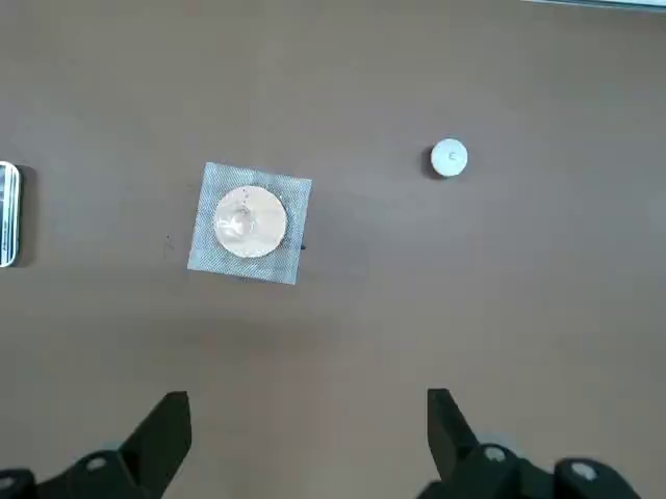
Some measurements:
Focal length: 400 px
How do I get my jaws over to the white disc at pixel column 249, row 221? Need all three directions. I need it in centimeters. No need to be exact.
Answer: left 9, up 5, forward 31
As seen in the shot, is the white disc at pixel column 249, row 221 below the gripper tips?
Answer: no
